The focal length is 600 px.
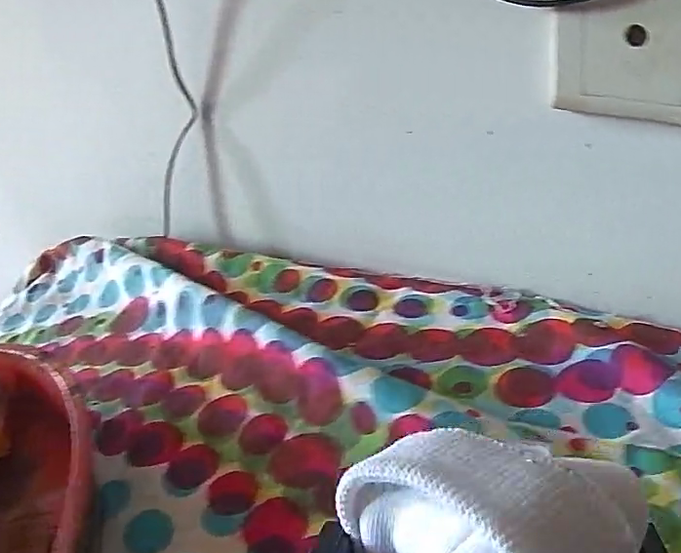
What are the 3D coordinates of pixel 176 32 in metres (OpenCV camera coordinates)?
(-0.129, -0.182, 0.412)

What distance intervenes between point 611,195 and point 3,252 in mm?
784

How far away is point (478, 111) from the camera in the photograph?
317mm

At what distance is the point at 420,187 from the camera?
36.1cm

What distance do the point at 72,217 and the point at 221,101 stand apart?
28.3 cm

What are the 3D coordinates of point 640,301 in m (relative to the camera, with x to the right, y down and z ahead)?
(0.169, 0.011, 0.312)

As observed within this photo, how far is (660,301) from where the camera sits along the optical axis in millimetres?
304

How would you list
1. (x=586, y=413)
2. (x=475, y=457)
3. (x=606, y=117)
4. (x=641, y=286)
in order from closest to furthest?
1. (x=475, y=457)
2. (x=586, y=413)
3. (x=606, y=117)
4. (x=641, y=286)

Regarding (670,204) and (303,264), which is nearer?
(670,204)

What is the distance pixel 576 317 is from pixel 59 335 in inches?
14.25

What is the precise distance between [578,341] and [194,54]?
1.072ft

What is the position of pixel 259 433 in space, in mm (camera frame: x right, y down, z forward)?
(-42, 75, 287)

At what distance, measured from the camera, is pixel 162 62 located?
0.432 m

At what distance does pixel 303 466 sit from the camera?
262mm

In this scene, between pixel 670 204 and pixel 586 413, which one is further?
pixel 670 204

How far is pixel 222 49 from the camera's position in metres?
0.396

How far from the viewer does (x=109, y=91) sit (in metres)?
0.480

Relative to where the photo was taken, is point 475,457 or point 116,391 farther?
point 116,391

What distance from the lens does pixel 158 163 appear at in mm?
486

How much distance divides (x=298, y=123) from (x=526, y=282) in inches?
7.08

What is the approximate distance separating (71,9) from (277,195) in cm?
27.8

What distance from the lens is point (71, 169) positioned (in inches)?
22.35

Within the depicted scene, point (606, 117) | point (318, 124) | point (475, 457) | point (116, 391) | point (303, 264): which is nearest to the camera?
point (475, 457)
